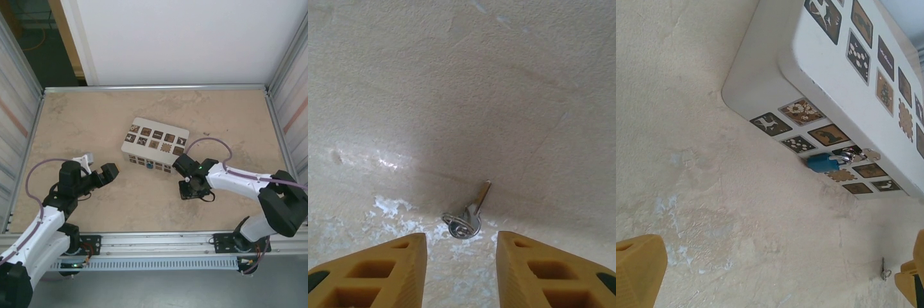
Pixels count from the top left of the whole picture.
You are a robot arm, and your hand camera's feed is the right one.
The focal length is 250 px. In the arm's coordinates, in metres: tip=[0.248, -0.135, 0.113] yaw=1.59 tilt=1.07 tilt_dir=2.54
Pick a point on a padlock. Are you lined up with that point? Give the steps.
Padlock: pixel (823, 163)
Spot straight below the gripper: (670, 241)
Error right in the picture ≈ 0.127 m
Error up in the picture ≈ 0.073 m
Picture right, in the arm's axes = (cos(yaw), sin(yaw)) = (cos(1.59), sin(1.59)) = (-0.019, 1.000)
Picture up, in the arm's axes = (-sin(yaw), cos(yaw)) = (-1.000, -0.019)
Move = error right × picture right + error up × picture up = 0.127 × (-0.019, 1.000) + 0.073 × (-1.000, -0.019) = (-0.075, 0.126) m
New position = tip + move = (0.248, -0.135) + (-0.075, 0.126) = (0.173, -0.009) m
Length of the move = √((-0.075)² + 0.126²) = 0.147 m
Lined up (within 0.02 m)? 0.147 ≥ 0.02, so no
